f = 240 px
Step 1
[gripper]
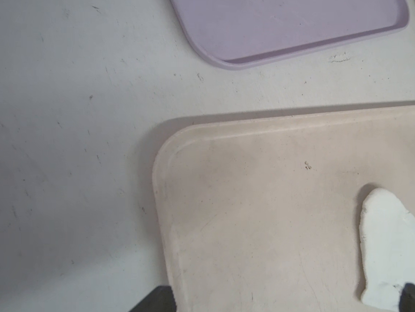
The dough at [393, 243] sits 225 millimeters from the camera.
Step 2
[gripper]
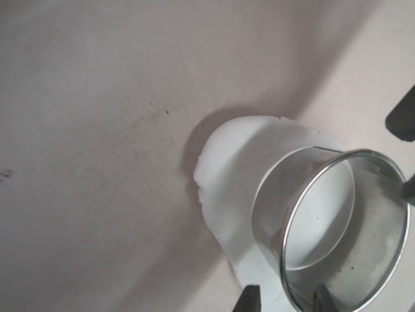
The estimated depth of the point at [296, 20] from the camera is 120 millimeters.
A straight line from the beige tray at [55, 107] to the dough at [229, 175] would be 76 millimeters long.
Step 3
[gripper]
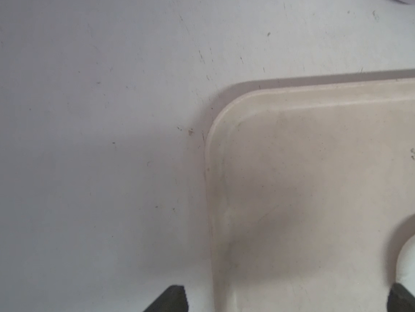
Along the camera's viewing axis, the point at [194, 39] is 152 millimeters out.
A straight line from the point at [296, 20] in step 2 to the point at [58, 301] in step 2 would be 165 millimeters long.
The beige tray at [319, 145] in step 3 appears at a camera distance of 137 millimeters.
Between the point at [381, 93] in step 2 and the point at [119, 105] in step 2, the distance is 147 millimeters.
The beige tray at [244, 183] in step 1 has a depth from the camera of 198 millimeters.
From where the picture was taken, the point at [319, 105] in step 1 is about 227 millimeters away.
